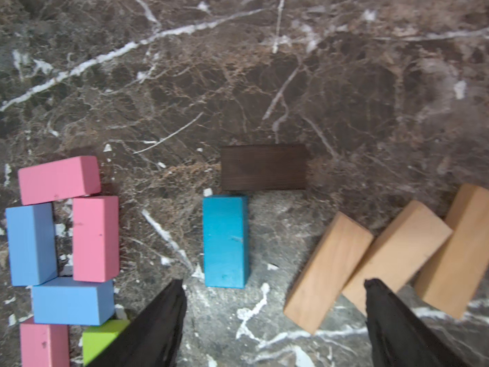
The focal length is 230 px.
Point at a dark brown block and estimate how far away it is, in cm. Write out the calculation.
Location: (257, 167)
Endpoints: (221, 168), (306, 166)
Apparent span = √((306 − 221)² + (168 − 166)²) = 85 px
Real span ≈ 5.9 cm
Depth = focal length × real span ÷ apparent span = 230 × 5.9 ÷ 85 = 16.0 cm
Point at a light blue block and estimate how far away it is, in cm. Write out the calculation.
Location: (67, 301)
Endpoints: (32, 299), (113, 302)
Apparent span = √((113 − 32)² + (302 − 299)²) = 81 px
Real span ≈ 6.3 cm
Depth = focal length × real span ÷ apparent span = 230 × 6.3 ÷ 81 = 17.9 cm
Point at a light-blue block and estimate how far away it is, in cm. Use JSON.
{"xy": [30, 224], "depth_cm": 18.6}
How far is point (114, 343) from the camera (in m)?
0.063
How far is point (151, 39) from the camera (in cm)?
18.8
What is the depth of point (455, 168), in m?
0.154
